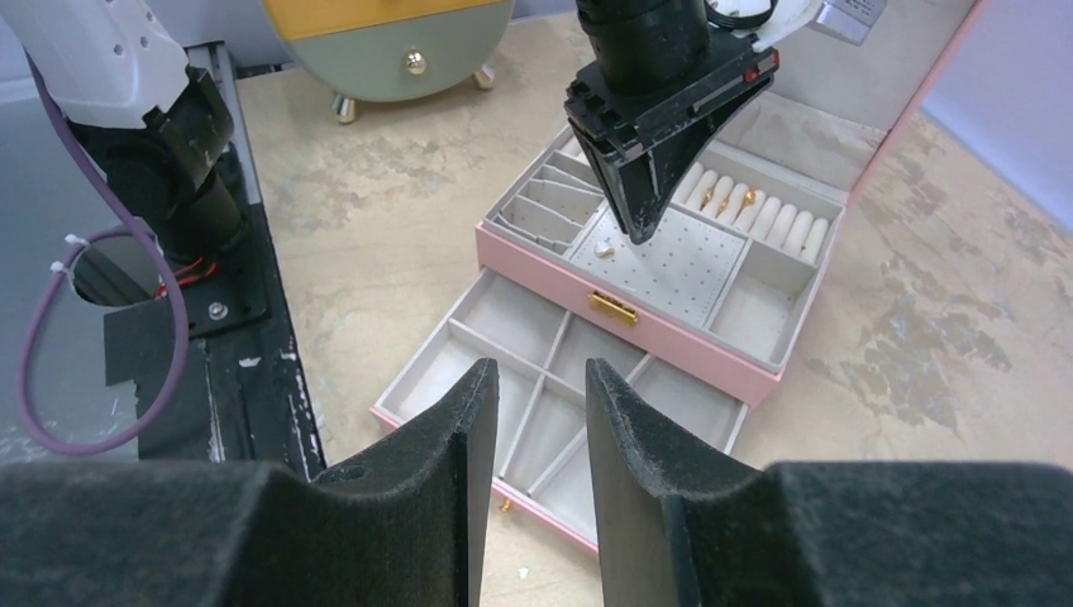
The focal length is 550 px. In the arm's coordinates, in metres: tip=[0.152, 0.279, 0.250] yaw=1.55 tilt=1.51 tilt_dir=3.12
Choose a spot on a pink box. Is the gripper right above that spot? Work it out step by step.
Pink box: at (659, 331)
Where the gripper would land: (528, 554)
Offset right in the image ≈ 0.084 m
Offset up in the image ≈ 0.125 m
Image right, in the arm's axes = (cos(yaw), sin(yaw)) = (cos(1.55), sin(1.55)) = (0.021, 1.000)
Image up, in the arm's axes = (-sin(yaw), cos(yaw)) = (-1.000, 0.021)
Move = offset right · image right + offset up · image up = 0.084 · (0.021, 1.000) + 0.125 · (-1.000, 0.021) = (-0.123, 0.087) m
New position = tip + move = (0.152, 0.279) + (-0.123, 0.087) = (0.029, 0.366) m
Length of the move = √((-0.123)² + 0.087²) = 0.151 m
Lined up (within 0.02 m)? 0.151 ≥ 0.02, so no
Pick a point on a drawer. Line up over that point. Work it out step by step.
Drawer: at (444, 367)
Where the gripper would land: (528, 554)
Offset right in the image ≈ -0.065 m
Offset up in the image ≈ 0.128 m
Image right, in the arm's axes = (cos(yaw), sin(yaw)) = (cos(1.55), sin(1.55)) = (0.021, 1.000)
Image up, in the arm's axes = (-sin(yaw), cos(yaw)) = (-1.000, 0.021)
Move = offset right · image right + offset up · image up = -0.065 · (0.021, 1.000) + 0.128 · (-1.000, 0.021) = (-0.129, -0.062) m
New position = tip + move = (0.152, 0.279) + (-0.129, -0.062) = (0.023, 0.217) m
Length of the move = √((-0.129)² + (-0.062)²) = 0.143 m
Lined up before moving (within 0.02 m)? 0.143 ≥ 0.02, so no
